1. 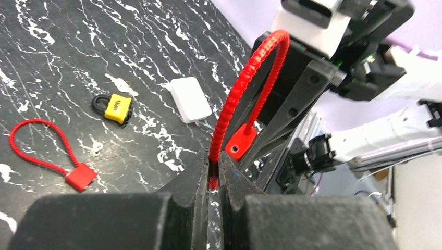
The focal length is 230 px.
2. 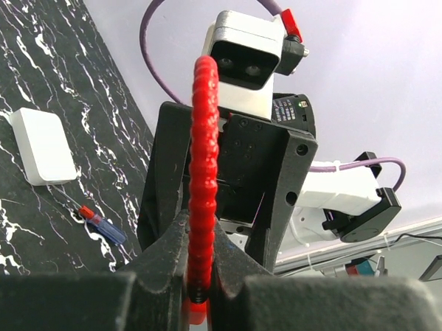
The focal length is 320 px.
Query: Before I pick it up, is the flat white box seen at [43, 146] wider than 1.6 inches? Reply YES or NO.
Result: YES
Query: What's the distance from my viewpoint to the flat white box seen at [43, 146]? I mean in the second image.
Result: 17.0 inches
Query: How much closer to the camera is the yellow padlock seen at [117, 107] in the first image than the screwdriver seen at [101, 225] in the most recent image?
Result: 3.8 inches
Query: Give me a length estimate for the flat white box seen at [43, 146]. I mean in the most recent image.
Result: 4.2 inches
